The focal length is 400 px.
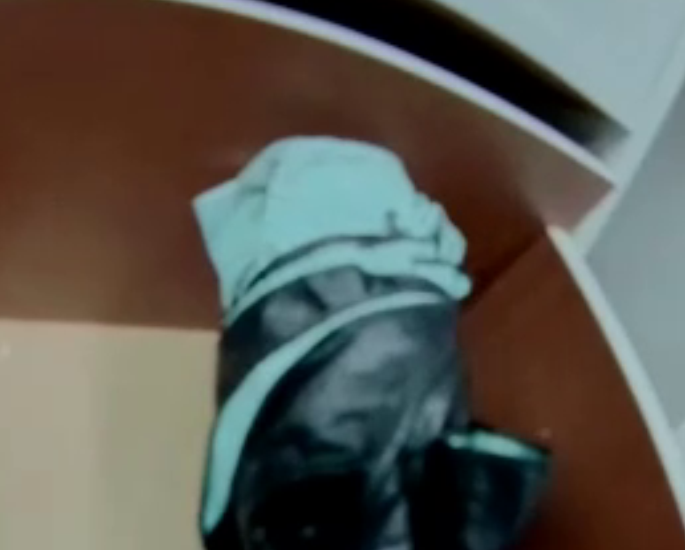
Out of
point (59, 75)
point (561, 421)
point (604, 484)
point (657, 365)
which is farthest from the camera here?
point (657, 365)

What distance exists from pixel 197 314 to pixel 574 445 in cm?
15.5

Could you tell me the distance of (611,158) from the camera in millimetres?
150

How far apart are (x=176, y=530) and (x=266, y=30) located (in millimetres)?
152

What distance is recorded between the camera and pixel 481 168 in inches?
5.32

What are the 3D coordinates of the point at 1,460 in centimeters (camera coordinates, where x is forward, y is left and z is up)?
(10.5, 12.1, -5.7)

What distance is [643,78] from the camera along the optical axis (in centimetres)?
13.2

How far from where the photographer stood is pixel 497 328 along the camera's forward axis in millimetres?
171

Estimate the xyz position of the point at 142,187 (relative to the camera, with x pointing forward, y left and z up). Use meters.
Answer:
(0.116, 0.059, 0.028)

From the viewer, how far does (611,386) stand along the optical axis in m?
0.117

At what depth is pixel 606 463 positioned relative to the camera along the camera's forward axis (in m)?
0.109

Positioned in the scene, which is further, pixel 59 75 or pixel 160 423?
pixel 160 423

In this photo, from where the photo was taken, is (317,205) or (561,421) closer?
(317,205)

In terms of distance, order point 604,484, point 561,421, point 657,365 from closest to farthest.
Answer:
point 604,484 < point 561,421 < point 657,365

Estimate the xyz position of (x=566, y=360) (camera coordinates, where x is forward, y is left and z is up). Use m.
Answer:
(0.136, -0.084, -0.029)

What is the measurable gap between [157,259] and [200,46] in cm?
7.2

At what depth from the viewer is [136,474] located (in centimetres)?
12.2

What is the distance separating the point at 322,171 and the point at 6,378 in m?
0.138

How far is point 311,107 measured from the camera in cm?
11.1

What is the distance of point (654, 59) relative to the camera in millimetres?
129

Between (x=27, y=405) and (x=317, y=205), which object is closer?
(x=317, y=205)

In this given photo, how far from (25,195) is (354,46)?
101 mm

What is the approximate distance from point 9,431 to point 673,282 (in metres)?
0.741
